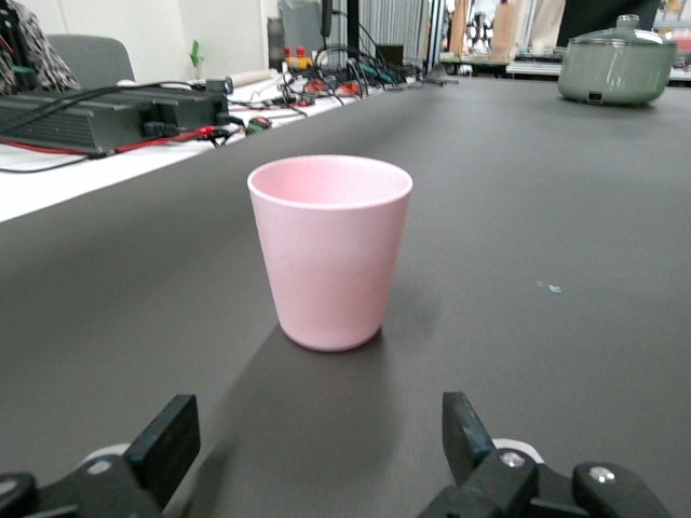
Which vertical rule-of-thirds line is the pot at 620,65 nearer to: right or left? Format: JSON

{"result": "right"}

To put the pot at 620,65 at the image centre by sliding the object itself, should it move left or right? Format: JSON

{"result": "left"}

